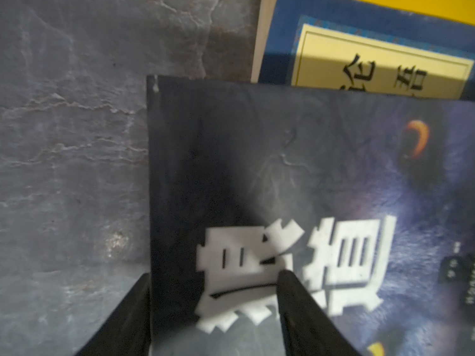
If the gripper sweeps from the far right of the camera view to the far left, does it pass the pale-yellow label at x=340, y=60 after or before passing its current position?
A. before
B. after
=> A
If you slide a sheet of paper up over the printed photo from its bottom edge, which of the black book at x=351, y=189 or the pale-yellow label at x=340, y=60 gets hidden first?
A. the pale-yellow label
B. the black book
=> B
